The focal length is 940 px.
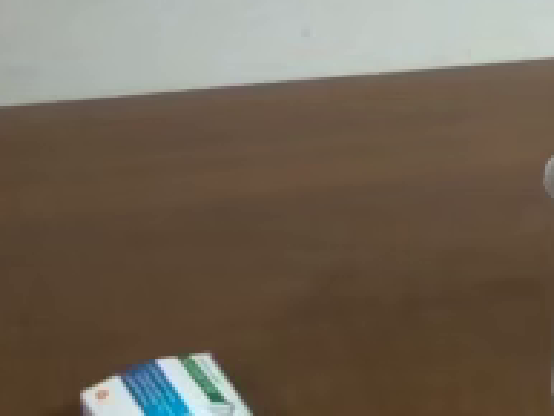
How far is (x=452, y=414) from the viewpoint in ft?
1.18

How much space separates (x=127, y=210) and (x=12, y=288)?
0.08 metres

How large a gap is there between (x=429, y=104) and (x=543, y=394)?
0.27 m

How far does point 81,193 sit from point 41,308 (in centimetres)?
10.2

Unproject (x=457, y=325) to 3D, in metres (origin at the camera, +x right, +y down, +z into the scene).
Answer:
(0.079, 0.051, 0.404)

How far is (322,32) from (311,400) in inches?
12.70

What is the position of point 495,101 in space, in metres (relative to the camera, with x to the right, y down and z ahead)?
(0.142, -0.069, 0.604)

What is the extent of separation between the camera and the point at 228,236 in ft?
1.54

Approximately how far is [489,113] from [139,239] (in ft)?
0.81

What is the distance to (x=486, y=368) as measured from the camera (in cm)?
38.0

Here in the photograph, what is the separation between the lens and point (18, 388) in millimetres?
375

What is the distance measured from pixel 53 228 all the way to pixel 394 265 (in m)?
0.17

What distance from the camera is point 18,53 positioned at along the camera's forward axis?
0.59m

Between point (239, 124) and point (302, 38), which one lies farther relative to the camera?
point (302, 38)

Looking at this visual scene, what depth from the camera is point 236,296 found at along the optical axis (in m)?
0.42

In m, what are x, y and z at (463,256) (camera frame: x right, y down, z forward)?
(0.090, 0.023, 0.450)

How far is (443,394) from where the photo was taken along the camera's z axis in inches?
14.51

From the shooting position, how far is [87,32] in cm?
59.5

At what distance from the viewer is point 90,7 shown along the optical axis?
586mm
